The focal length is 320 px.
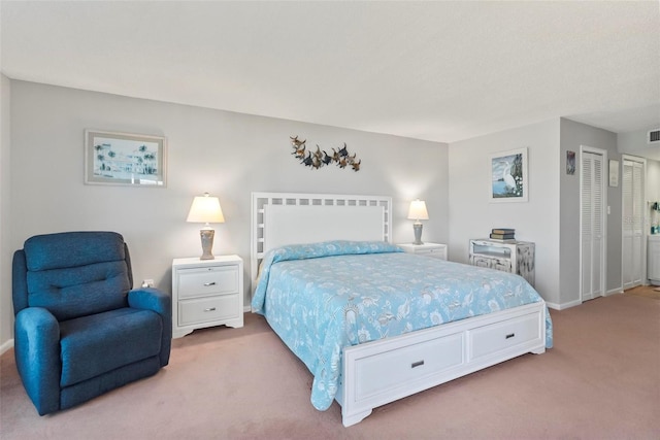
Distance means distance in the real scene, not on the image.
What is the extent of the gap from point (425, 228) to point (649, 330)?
8.85 feet

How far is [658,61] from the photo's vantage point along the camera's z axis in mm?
2373

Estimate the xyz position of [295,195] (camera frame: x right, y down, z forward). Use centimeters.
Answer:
(-43, -31, 390)

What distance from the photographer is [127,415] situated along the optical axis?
6.04ft

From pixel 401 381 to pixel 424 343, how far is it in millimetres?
274

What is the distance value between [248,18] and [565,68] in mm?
2431

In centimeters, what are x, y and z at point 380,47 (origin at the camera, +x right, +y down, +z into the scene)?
(35, -120, 220)

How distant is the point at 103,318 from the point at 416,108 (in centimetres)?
342

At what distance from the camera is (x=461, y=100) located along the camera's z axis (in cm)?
323

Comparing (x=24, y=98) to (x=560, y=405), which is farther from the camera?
(x=24, y=98)

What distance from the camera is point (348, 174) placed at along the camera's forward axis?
435 cm

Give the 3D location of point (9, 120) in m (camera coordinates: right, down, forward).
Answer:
(-2.76, -0.86, 2.72)

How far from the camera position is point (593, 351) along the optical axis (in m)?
2.66

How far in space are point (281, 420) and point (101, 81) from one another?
10.1 feet

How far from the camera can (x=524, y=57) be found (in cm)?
232

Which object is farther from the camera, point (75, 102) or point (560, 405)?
point (75, 102)

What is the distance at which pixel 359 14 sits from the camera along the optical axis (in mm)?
1830

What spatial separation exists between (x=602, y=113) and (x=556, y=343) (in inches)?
107

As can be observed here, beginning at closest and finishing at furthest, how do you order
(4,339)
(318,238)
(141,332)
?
1. (141,332)
2. (4,339)
3. (318,238)

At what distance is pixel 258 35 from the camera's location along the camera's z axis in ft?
6.73

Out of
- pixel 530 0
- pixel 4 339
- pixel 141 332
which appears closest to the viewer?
pixel 530 0

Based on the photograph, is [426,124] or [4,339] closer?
[4,339]

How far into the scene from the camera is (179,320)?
9.73ft
